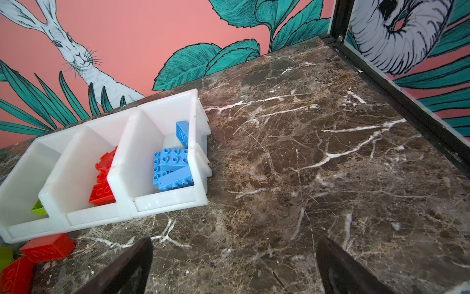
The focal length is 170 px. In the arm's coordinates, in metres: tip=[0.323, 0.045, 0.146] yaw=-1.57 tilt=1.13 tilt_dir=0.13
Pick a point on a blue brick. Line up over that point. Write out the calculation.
Blue brick: at (182, 125)
Spot straight below the gripper: (260, 266)
Offset right in the picture ≈ -0.121 m
Offset up in the picture ≈ 0.212 m
Picture right, in the arm's axes = (cos(yaw), sin(yaw)) = (cos(-1.57), sin(-1.57)) = (0.001, -1.000)
Picture up, in the arm's axes = (-sin(yaw), cos(yaw)) = (1.000, 0.001)
Move = offset right × picture right + offset up × picture up = -0.121 × (0.001, -1.000) + 0.212 × (1.000, 0.001) = (0.212, 0.121) m
New position = tip + move = (0.323, 0.045) + (0.212, 0.121) = (0.535, 0.166) m
Distance to move = √(0.212² + 0.121²) = 0.244 m
Lined up before the move (within 0.02 m)? 0.244 ≥ 0.02, so no
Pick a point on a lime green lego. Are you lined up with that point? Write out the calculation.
Lime green lego: at (38, 209)
Spot straight below the gripper: (260, 266)
Offset right in the picture ≈ -0.369 m
Offset up in the picture ≈ 0.082 m
Picture right, in the arm's axes = (cos(yaw), sin(yaw)) = (cos(-1.57), sin(-1.57)) = (0.001, -1.000)
Picture up, in the arm's axes = (-sin(yaw), cos(yaw)) = (1.000, 0.001)
Move = offset right × picture right + offset up × picture up = -0.369 × (0.001, -1.000) + 0.082 × (1.000, 0.001) = (0.082, 0.369) m
New position = tip + move = (0.323, 0.045) + (0.082, 0.369) = (0.405, 0.414) m
Distance to move = √(0.082² + 0.369²) = 0.378 m
Lined up (within 0.02 m)? 0.378 ≥ 0.02, so no
